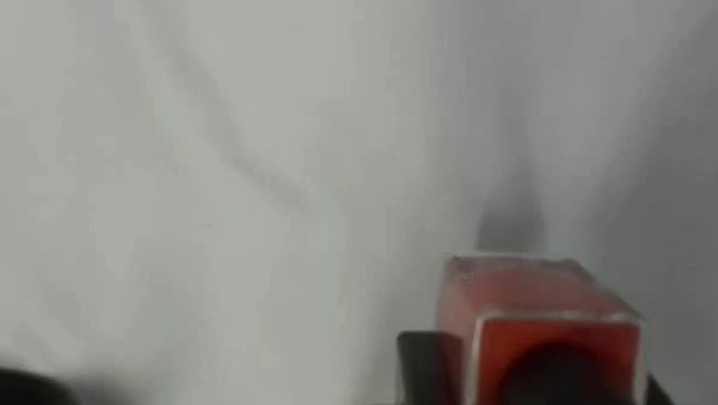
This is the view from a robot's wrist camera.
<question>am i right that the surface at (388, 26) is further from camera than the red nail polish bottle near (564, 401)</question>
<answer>yes</answer>
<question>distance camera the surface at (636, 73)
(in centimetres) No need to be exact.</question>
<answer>around 21 centimetres</answer>
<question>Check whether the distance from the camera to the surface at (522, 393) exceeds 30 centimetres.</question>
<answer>no</answer>
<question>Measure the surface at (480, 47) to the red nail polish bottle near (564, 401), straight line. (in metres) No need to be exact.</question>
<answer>around 0.12 metres</answer>
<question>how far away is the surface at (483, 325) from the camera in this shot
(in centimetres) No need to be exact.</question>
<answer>around 14 centimetres</answer>
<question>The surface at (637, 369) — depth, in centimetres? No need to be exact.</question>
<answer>around 14 centimetres</answer>
